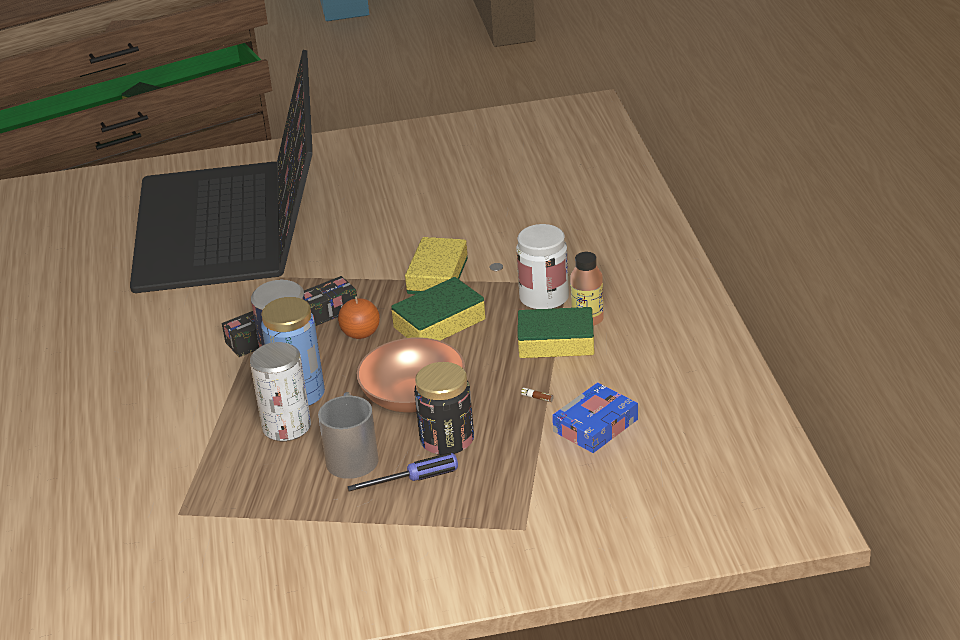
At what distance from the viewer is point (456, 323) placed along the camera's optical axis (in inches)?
94.04

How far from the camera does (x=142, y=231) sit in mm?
2666

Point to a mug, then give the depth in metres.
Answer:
(348, 436), 2.112 metres

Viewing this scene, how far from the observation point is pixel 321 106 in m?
4.295

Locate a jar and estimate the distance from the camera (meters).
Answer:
(542,267), 2.382 meters

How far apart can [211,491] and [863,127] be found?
2.360 meters

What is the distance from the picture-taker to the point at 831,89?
418.5 centimetres

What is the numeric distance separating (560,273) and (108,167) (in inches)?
35.88

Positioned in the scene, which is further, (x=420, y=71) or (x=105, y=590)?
(x=420, y=71)

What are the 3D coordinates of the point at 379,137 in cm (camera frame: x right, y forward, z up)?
(-17.4, 289.3, 31.7)

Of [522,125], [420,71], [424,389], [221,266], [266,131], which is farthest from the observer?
[420,71]

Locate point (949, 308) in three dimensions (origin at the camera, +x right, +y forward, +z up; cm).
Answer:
(95.4, 338.9, 2.3)

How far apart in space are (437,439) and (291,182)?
59.7 cm

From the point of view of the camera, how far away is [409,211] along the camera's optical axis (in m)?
2.684

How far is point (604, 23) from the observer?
458.3cm

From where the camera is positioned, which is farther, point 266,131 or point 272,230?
point 266,131

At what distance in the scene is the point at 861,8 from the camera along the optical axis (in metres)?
4.552

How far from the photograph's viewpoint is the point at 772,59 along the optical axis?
14.239 ft

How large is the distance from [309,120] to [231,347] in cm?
37.4
